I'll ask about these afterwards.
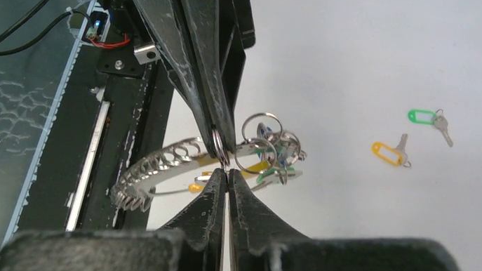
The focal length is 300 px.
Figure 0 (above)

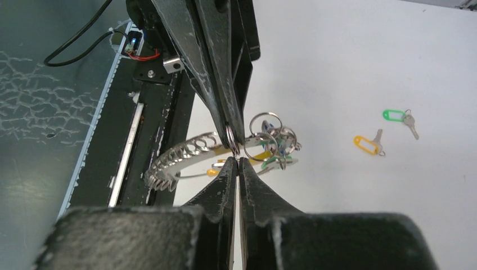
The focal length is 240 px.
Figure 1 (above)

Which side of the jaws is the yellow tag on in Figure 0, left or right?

right

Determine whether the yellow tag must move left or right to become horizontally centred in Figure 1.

left

